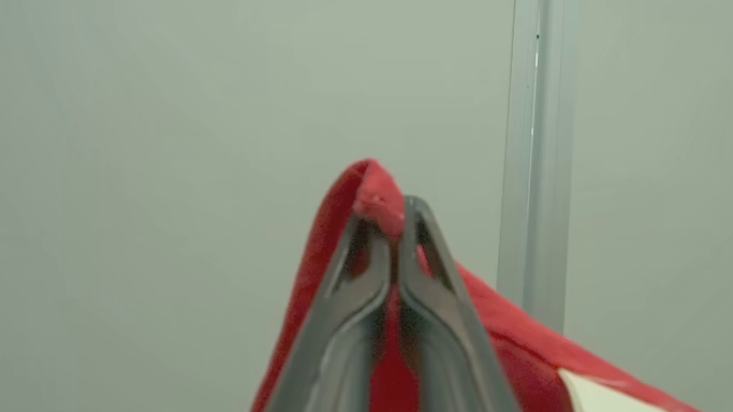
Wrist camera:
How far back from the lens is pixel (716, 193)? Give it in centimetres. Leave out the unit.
57.1
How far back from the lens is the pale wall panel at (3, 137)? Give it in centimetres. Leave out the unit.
37.5
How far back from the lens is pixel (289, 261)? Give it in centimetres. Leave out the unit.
42.9
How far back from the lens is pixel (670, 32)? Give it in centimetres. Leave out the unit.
57.8
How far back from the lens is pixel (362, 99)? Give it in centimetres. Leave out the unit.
46.2
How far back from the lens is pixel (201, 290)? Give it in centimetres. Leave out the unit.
40.6
